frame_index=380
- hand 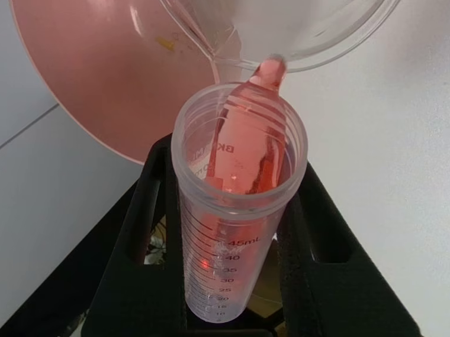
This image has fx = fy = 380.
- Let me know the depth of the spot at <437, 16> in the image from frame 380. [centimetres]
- 18.9 centimetres
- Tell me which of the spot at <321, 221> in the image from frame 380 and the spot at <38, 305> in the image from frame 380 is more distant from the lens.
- the spot at <38, 305> in the image from frame 380
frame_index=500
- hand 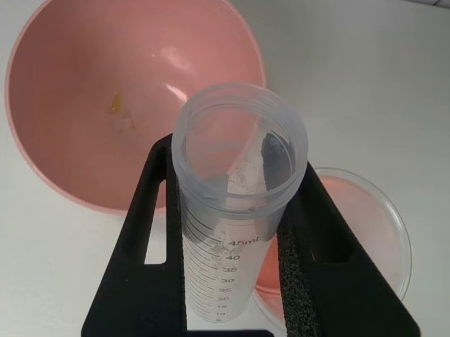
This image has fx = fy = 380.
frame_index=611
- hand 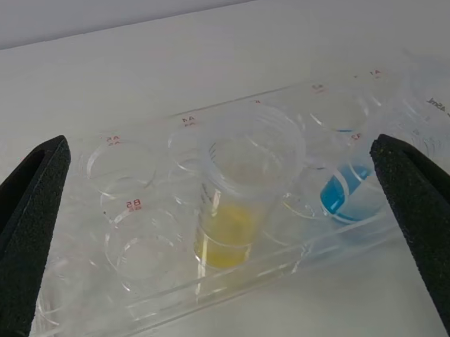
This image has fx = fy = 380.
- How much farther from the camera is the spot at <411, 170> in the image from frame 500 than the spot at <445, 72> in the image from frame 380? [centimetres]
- 9.9 centimetres
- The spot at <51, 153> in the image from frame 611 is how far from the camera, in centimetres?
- 10.2 centimetres
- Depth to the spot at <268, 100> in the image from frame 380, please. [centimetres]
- 10.4 centimetres
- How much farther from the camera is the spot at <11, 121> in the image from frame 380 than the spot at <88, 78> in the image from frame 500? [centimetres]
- 9.9 centimetres
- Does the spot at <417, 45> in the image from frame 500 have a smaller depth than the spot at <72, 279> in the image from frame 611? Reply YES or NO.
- NO
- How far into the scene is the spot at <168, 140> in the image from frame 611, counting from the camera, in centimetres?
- 27.1 centimetres
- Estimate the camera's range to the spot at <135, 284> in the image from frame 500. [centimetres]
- 7.4 centimetres
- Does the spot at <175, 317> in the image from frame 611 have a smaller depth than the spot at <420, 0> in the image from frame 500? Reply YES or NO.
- YES
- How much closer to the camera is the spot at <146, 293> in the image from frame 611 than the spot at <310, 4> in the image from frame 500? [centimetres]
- 10.3 centimetres
